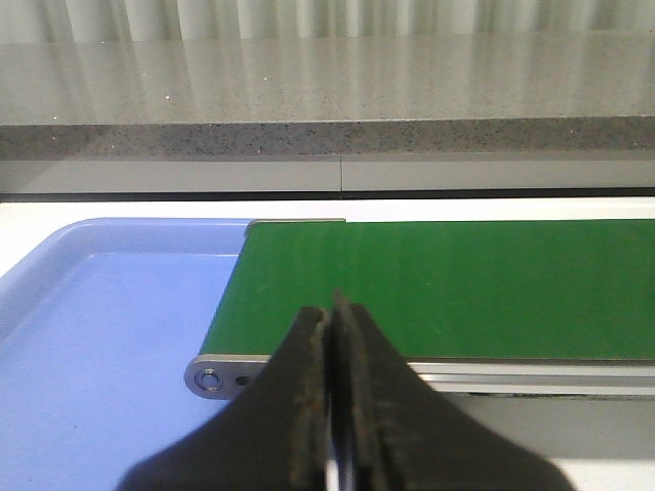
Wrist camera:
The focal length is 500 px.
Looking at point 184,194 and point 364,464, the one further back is point 184,194.
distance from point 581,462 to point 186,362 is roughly 0.256m
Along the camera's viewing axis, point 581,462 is 0.283m out.
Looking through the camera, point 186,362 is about 0.357m away.
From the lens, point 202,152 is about 0.574m away.
